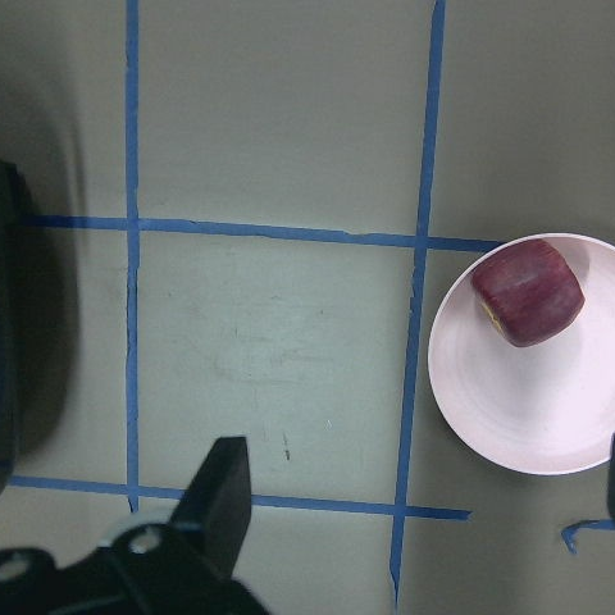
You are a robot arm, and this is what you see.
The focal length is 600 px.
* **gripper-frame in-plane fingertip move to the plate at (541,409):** right: 11.3 cm, down: 11.8 cm
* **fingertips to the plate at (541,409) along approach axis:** 33.0 cm
